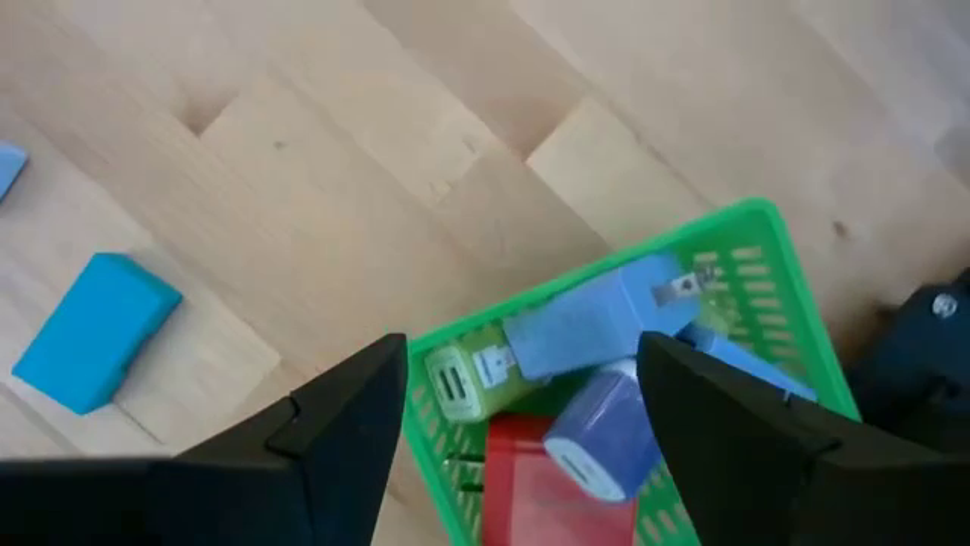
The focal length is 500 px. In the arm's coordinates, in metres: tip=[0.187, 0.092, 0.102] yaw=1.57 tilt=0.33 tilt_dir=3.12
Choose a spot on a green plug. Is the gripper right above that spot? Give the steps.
Green plug: pixel (453, 385)
Going straight down, the gripper lands at: (511, 317)
Offset right in the image ~ -0.021 m
Offset up in the image ~ -0.026 m
Image right, in the arm's axes = (cos(yaw), sin(yaw)) = (cos(1.57), sin(1.57)) = (0.001, 1.000)
Image up, in the arm's axes = (-sin(yaw), cos(yaw)) = (-1.000, 0.001)
Move = offset right * image right + offset up * image up = -0.021 * (0.001, 1.000) + (-0.026) * (-1.000, 0.001) = (0.026, -0.021) m
Target = tip + move = (0.187, 0.092) + (0.026, -0.021) = (0.213, 0.071) m
Distance to move = sqrt(0.026**2 + (-0.021)**2) = 0.033 m
Lined up (within 0.02 m)? 0.033 >= 0.02, so no
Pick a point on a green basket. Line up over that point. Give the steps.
Green basket: pixel (758, 249)
Going straight down, the gripper lands at: (511, 317)
Offset right in the image ~ 0.093 m
Offset up in the image ~ 0.025 m
Image right, in the arm's axes = (cos(yaw), sin(yaw)) = (cos(1.57), sin(1.57)) = (0.001, 1.000)
Image up, in the arm's axes = (-sin(yaw), cos(yaw)) = (-1.000, 0.001)
Move = offset right * image right + offset up * image up = 0.093 * (0.001, 1.000) + 0.025 * (-1.000, 0.001) = (-0.025, 0.093) m
Target = tip + move = (0.187, 0.092) + (-0.025, 0.093) = (0.162, 0.185) m
Distance to move = sqrt((-0.025)**2 + 0.093**2) = 0.096 m
Lined up before the move (within 0.02 m)? 0.096 >= 0.02, so no
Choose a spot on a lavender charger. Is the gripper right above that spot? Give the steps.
Lavender charger: pixel (597, 328)
Going straight down, the gripper lands at: (511, 317)
Offset right in the image ~ 0.027 m
Offset up in the image ~ -0.002 m
Image right, in the arm's axes = (cos(yaw), sin(yaw)) = (cos(1.57), sin(1.57)) = (0.001, 1.000)
Image up, in the arm's axes = (-sin(yaw), cos(yaw)) = (-1.000, 0.001)
Move = offset right * image right + offset up * image up = 0.027 * (0.001, 1.000) + (-0.002) * (-1.000, 0.001) = (0.002, 0.027) m
Target = tip + move = (0.187, 0.092) + (0.002, 0.027) = (0.189, 0.119) m
Distance to move = sqrt(0.002**2 + 0.027**2) = 0.027 m
Lined up (within 0.02 m)? 0.027 >= 0.02, so no
